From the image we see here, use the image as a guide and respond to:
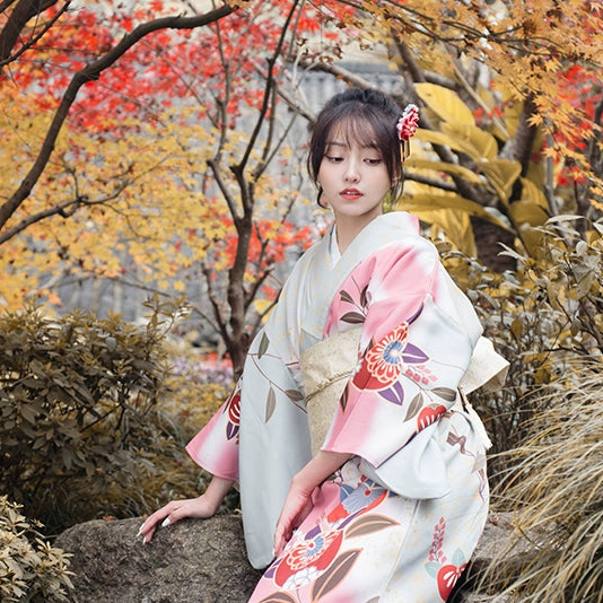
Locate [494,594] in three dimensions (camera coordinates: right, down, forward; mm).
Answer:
(451, 687, 2565)

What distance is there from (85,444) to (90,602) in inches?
42.4

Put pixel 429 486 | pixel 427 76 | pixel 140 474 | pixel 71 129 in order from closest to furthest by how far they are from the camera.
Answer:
pixel 429 486 → pixel 140 474 → pixel 71 129 → pixel 427 76

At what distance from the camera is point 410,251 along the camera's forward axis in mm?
2750

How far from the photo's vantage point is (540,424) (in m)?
3.61

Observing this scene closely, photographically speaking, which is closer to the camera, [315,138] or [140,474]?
[315,138]

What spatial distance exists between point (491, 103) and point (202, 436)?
18.3 ft

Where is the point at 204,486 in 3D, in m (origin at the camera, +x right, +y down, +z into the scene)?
(-0.40, 0.77, 4.51)

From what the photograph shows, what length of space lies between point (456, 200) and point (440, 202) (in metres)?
0.11

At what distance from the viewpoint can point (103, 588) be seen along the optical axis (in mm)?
3061

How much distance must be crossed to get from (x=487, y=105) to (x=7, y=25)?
430 centimetres

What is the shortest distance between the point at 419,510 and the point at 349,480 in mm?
185

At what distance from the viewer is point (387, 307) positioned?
2672mm

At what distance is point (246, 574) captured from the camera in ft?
9.80

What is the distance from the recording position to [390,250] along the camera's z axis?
277cm

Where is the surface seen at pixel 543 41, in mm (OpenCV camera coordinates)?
(844, -907, 3940)

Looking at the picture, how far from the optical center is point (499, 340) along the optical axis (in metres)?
4.17

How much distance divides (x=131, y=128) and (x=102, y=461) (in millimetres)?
2940

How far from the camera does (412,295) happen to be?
2.68 m

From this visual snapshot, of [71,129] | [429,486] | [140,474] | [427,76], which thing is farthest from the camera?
[427,76]

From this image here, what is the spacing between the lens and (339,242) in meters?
2.93

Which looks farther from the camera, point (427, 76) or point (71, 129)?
point (427, 76)

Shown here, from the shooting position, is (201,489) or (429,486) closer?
(429,486)
